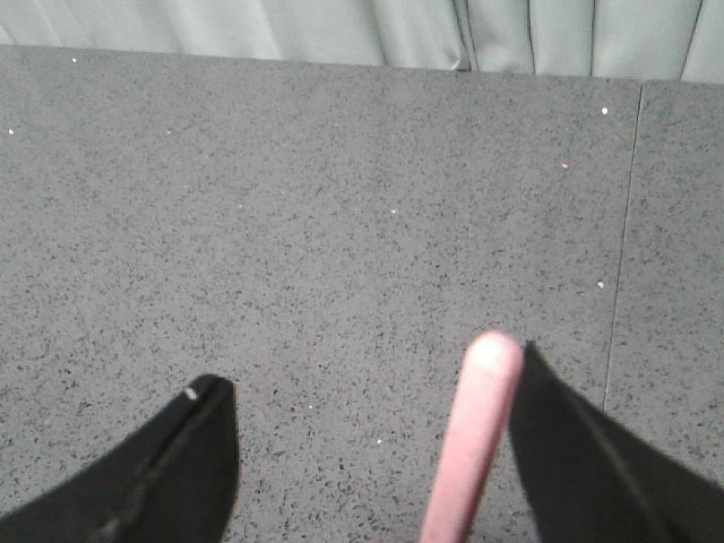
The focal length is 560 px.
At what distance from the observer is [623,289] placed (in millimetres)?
338

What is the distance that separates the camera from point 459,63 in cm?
52.9

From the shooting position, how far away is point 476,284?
35.6 centimetres

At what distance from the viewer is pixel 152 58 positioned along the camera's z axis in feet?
2.131

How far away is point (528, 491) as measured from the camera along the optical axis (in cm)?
10.5

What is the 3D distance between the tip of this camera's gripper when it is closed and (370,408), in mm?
199

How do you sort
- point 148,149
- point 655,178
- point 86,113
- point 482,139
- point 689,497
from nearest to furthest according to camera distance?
point 689,497 → point 655,178 → point 482,139 → point 148,149 → point 86,113

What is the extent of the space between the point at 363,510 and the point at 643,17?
0.420m

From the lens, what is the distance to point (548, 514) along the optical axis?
96 millimetres

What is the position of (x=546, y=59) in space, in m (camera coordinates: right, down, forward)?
(0.167, -0.176, 0.496)

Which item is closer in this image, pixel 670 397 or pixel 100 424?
pixel 670 397

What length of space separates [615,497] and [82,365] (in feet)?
1.176

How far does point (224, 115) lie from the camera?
54.1 centimetres

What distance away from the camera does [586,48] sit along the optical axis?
47.8cm

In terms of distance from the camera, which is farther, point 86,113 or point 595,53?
point 86,113

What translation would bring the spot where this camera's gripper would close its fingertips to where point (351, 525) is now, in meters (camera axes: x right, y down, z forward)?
(-0.006, 0.096, 0.152)

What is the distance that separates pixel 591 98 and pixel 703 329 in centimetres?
23.6

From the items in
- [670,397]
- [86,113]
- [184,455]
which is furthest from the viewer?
[86,113]

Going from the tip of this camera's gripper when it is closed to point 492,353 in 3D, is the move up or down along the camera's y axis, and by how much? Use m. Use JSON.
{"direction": "up", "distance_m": 0.017}

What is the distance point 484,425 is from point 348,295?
277mm

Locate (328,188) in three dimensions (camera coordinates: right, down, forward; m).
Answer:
(-0.024, -0.056, 0.444)

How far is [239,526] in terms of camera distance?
276 mm

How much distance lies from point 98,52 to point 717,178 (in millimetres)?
663

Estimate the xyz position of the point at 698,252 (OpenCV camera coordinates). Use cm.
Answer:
(21.1, -0.3, 34.8)

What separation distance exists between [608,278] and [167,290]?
0.958 ft

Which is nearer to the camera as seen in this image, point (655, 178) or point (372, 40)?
point (655, 178)

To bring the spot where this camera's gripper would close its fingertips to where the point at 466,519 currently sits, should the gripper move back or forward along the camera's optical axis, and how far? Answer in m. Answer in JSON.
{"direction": "back", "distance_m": 0.018}
